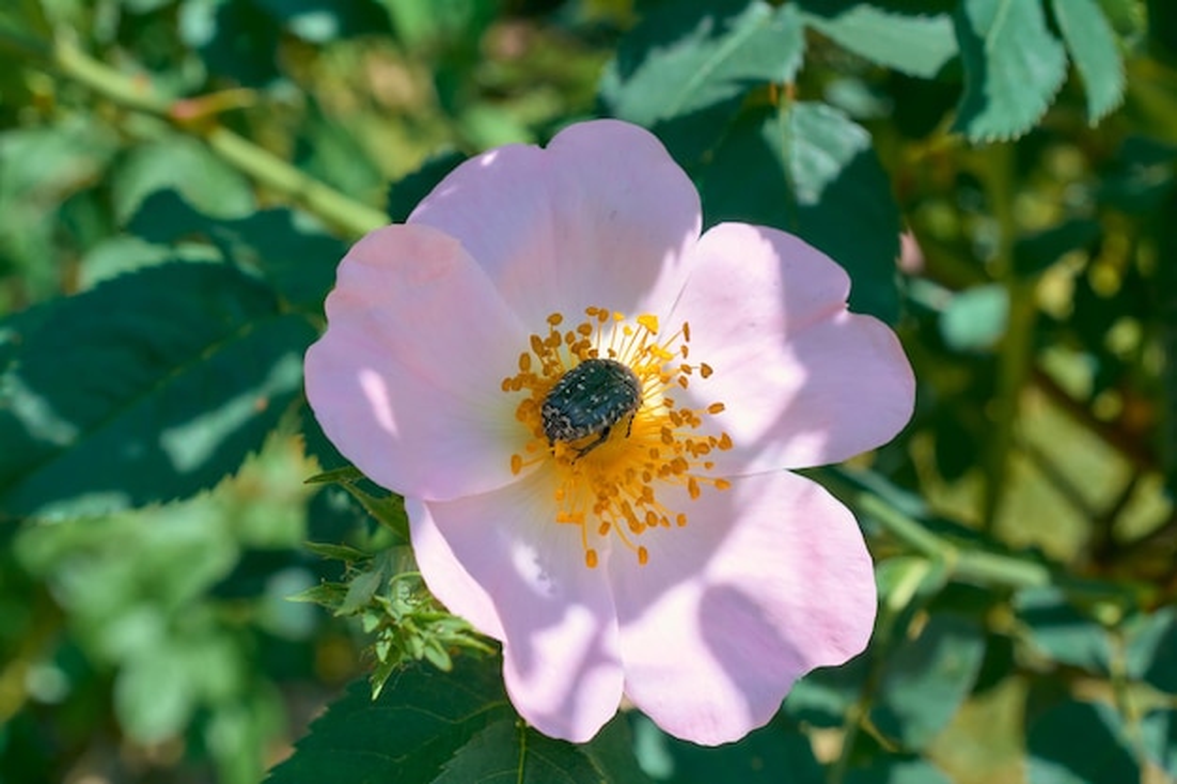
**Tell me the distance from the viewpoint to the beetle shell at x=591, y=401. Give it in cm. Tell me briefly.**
Close to 20.2 centimetres.

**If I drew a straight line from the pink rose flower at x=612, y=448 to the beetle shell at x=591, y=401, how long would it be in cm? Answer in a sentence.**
The distance is about 1.1 centimetres.

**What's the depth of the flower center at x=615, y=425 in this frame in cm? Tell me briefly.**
Estimated at 20.7 centimetres.

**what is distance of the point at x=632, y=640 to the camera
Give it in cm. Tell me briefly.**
Roughly 19.3 centimetres.

